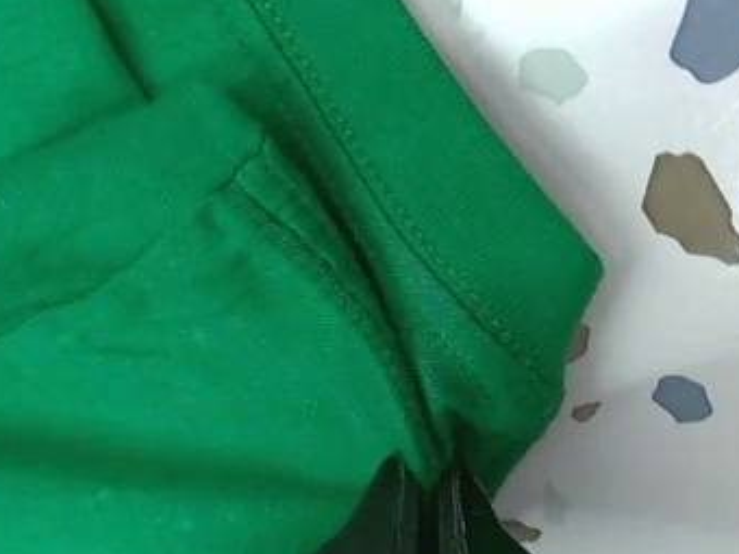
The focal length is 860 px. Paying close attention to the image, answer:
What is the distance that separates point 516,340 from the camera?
5.27 inches

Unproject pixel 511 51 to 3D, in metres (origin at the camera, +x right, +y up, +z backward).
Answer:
(0.021, 0.032, -0.127)

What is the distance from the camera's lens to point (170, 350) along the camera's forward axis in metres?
0.155

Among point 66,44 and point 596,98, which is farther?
point 66,44

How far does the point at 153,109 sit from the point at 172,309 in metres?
0.033

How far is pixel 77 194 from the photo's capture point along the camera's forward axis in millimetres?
150

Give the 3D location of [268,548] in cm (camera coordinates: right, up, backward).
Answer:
(-1.9, -5.1, -15.9)

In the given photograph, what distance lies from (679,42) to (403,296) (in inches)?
2.16

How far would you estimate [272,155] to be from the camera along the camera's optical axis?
0.460ft

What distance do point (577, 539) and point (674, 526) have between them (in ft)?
0.057

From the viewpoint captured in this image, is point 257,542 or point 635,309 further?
point 257,542

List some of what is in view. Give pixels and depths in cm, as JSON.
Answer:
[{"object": "green cloth", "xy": [53, 279], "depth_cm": 15.6}]

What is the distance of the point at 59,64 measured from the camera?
0.148m

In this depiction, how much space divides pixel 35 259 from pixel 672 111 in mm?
109

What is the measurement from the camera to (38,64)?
150 mm

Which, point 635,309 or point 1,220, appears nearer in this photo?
point 635,309

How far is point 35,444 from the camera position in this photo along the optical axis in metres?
0.171

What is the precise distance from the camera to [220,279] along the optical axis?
14.7cm
